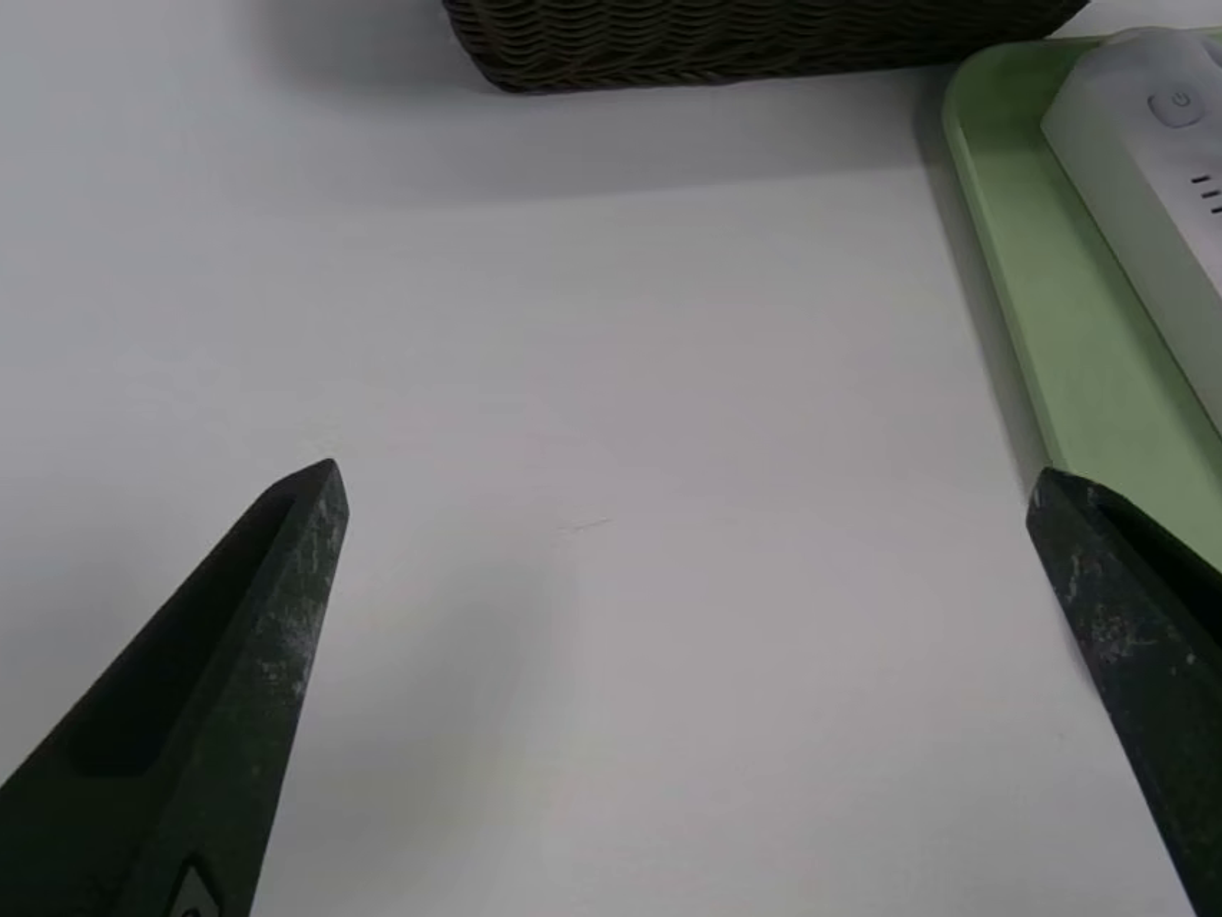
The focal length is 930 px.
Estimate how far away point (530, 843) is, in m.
0.253
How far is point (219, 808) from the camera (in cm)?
8.2
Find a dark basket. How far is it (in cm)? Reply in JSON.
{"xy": [543, 45], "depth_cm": 32.2}
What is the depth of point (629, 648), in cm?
27.4
